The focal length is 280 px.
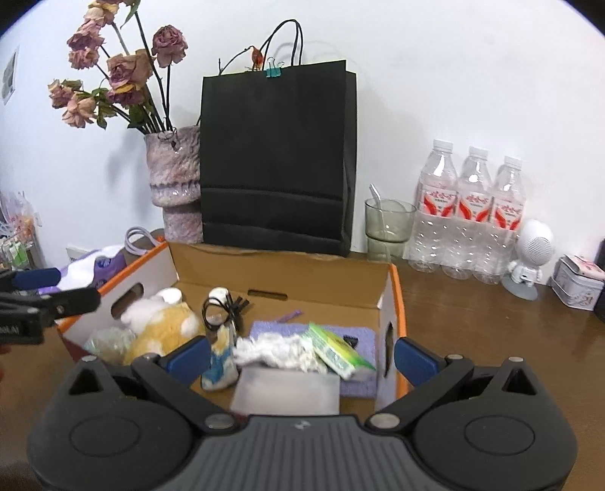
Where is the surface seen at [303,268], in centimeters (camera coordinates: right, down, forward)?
(0.0, -0.5, 36.0)

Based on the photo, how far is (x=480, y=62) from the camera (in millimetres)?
295

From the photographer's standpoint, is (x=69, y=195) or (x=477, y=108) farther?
(x=69, y=195)

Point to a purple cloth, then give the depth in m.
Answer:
(359, 336), 0.309 m

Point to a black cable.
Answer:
(223,310)

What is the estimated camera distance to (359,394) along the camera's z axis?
0.24 metres

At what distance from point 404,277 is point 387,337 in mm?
197

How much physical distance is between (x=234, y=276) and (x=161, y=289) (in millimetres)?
117

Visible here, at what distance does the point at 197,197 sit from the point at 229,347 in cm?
34.4

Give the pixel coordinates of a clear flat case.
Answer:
[287,391]

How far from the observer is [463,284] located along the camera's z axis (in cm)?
42.7

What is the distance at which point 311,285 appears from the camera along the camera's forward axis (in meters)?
0.37

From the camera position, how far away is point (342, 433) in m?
0.05

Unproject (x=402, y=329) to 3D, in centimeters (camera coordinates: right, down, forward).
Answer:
(8.4, 4.9, 22.6)

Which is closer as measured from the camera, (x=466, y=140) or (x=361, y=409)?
(x=361, y=409)

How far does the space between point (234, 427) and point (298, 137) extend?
1.273ft

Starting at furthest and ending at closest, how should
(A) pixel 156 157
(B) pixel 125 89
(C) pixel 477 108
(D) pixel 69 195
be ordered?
(D) pixel 69 195
(A) pixel 156 157
(C) pixel 477 108
(B) pixel 125 89

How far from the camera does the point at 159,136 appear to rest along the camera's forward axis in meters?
0.41

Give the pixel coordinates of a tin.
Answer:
(579, 281)

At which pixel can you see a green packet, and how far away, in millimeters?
[337,349], 237 millimeters

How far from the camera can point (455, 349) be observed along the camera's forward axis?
0.974ft

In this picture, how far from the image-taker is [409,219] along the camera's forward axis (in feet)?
1.36

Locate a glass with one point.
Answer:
(388, 227)
